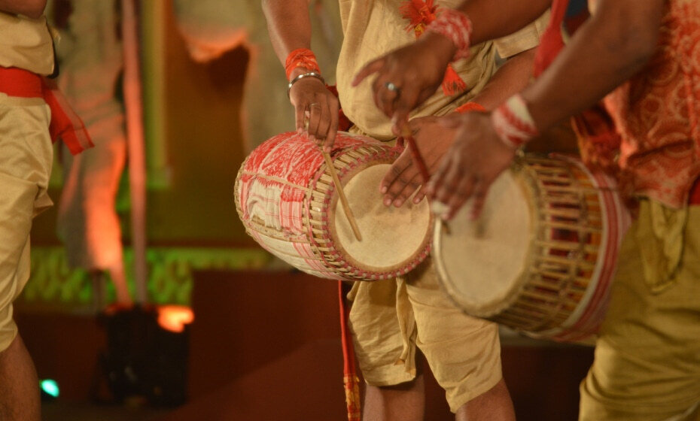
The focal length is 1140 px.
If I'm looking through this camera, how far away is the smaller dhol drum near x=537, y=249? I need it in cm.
155.4 cm
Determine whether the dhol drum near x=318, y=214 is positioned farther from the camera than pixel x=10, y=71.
nope
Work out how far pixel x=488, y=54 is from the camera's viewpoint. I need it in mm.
2237 mm
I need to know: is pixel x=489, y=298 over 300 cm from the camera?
nope
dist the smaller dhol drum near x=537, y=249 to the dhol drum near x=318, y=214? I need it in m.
0.516 m
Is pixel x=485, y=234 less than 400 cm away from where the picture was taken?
yep
